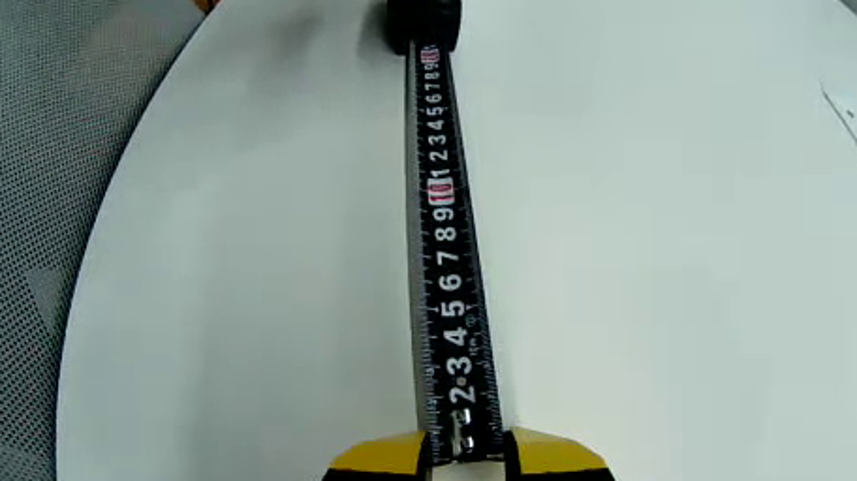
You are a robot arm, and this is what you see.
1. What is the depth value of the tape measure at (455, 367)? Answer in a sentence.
It's 4.9 in away.
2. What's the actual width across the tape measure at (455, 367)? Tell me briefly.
About 0.9 in across.
